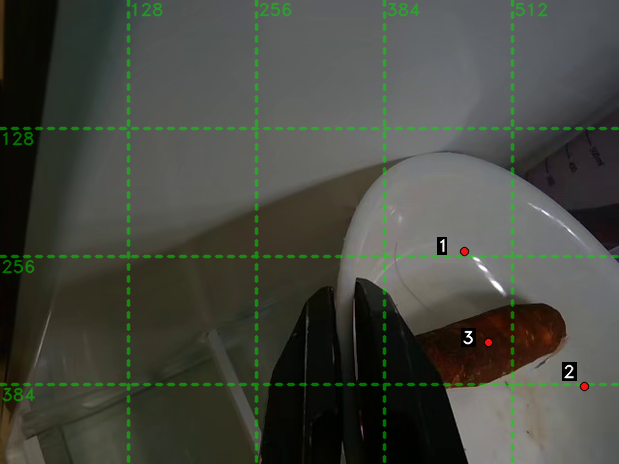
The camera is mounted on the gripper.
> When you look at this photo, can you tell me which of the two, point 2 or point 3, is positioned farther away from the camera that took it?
point 2
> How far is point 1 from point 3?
~2.0 inches
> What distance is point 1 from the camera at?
~7.3 inches
